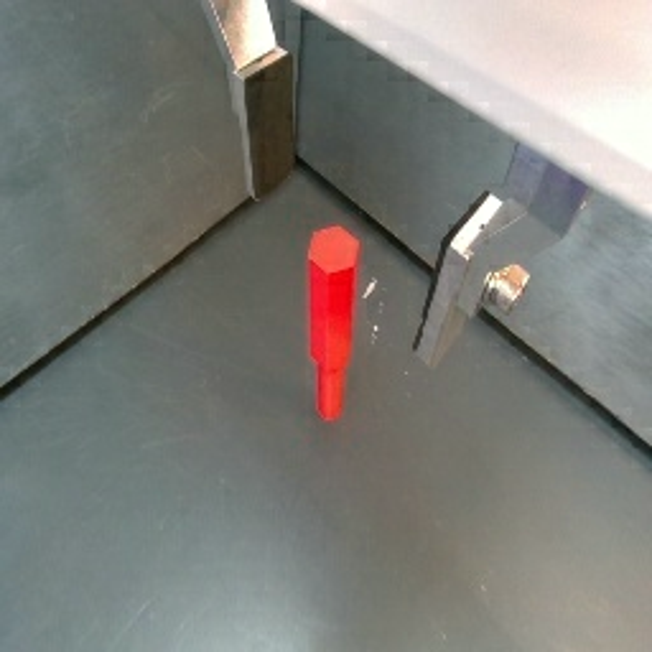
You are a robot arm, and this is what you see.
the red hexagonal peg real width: 1.9 centimeters
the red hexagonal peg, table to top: 10.0 centimeters
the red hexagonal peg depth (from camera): 17.0 centimeters
